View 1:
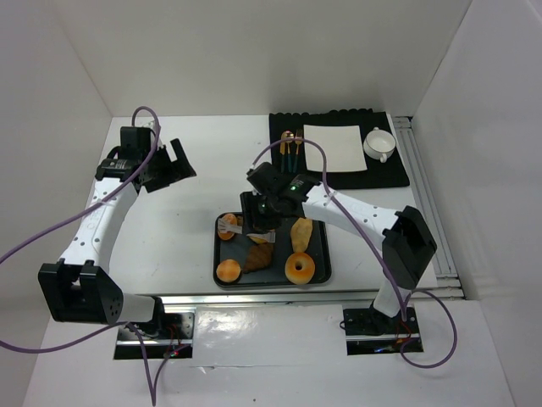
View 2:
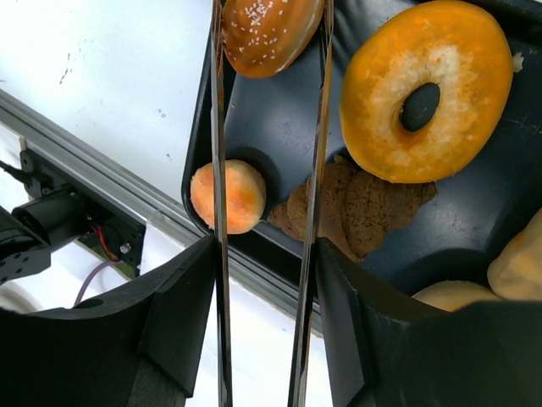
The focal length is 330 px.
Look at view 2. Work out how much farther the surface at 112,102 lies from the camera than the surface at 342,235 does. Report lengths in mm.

The surface at 112,102 is farther by 106mm.

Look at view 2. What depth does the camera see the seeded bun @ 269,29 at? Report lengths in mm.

184mm or so.

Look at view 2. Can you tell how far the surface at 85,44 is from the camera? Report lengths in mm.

Close to 304mm.

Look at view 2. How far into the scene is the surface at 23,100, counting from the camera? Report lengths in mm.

Roughly 381mm.

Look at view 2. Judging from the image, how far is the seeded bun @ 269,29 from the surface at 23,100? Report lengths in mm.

Close to 353mm.

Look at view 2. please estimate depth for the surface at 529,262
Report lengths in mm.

Estimated at 189mm.

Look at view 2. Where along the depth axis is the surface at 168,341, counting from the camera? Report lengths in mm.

85mm, roughly.

